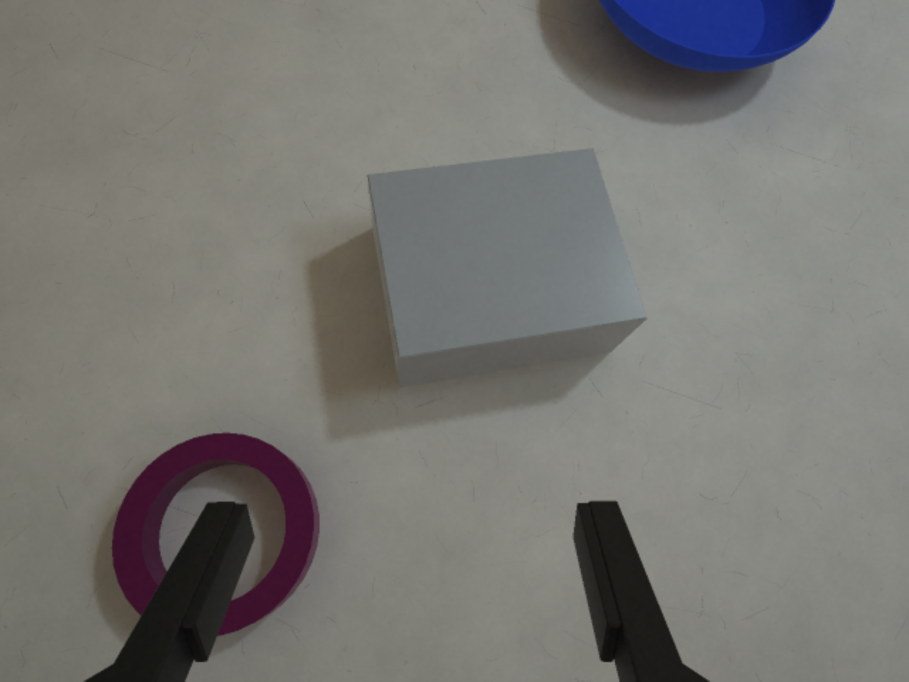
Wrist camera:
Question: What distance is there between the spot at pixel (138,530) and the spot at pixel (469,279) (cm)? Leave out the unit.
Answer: 23

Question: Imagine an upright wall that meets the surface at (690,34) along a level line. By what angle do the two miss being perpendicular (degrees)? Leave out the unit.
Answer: 0

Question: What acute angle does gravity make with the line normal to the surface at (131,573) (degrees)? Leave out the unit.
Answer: 0

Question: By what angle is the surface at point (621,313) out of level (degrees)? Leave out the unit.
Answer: 1

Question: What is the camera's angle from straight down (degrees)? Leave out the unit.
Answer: 19

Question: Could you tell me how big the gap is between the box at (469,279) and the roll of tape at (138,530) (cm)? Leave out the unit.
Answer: 8

